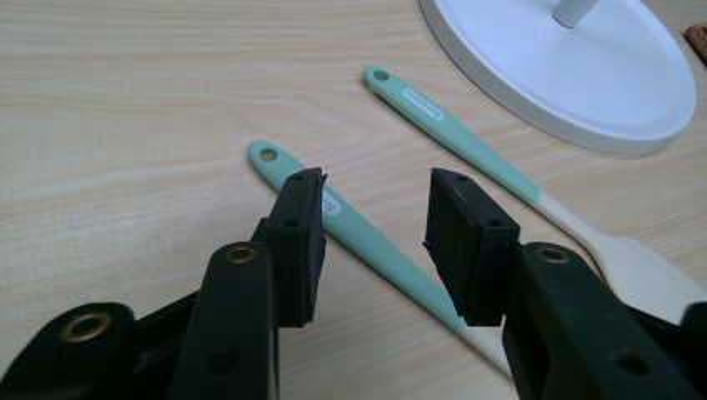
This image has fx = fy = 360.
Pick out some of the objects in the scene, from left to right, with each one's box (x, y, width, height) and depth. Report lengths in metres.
green and white spatula: [248, 140, 262, 235], 0.143 m
green and white spatula: [364, 67, 343, 256], 0.177 m
white round stand: [420, 0, 277, 153], 0.236 m

